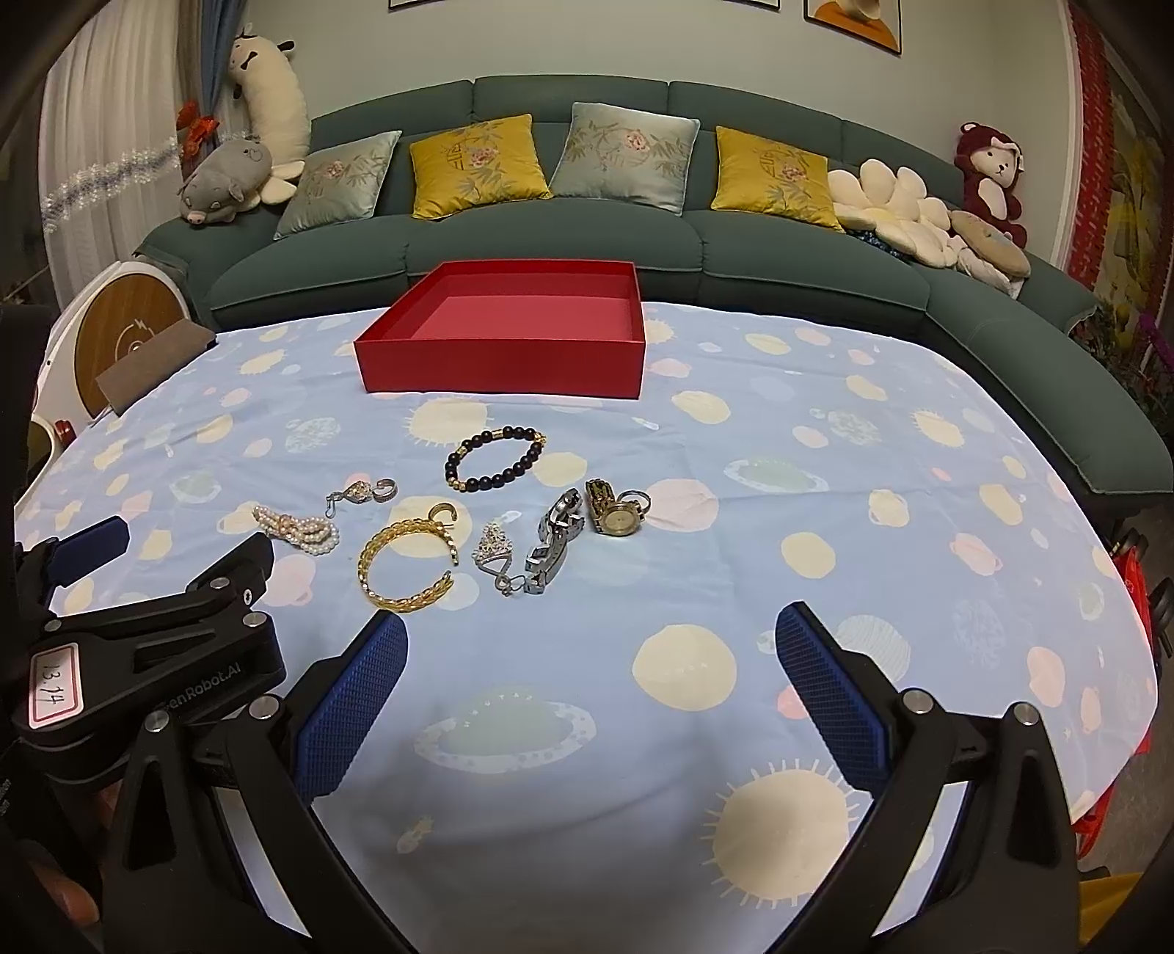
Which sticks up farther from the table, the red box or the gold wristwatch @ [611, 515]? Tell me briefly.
The red box is taller.
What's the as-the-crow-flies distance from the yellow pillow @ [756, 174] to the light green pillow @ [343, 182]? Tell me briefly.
52.1 in
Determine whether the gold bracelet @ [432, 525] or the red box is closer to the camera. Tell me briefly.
The gold bracelet is closer to the camera.
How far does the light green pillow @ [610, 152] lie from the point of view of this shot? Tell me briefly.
About 43.8 in from the camera.
